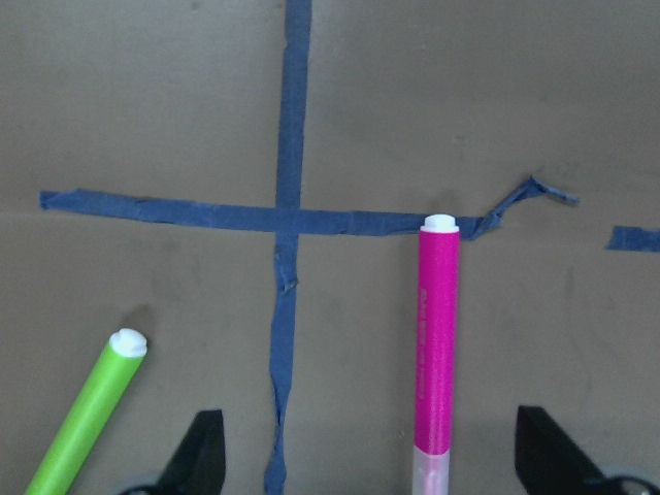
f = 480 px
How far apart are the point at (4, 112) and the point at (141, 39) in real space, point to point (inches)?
Just about 2.5 inches.
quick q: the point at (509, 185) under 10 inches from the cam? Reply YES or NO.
YES.
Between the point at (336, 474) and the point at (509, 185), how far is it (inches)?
The distance is about 5.8 inches.
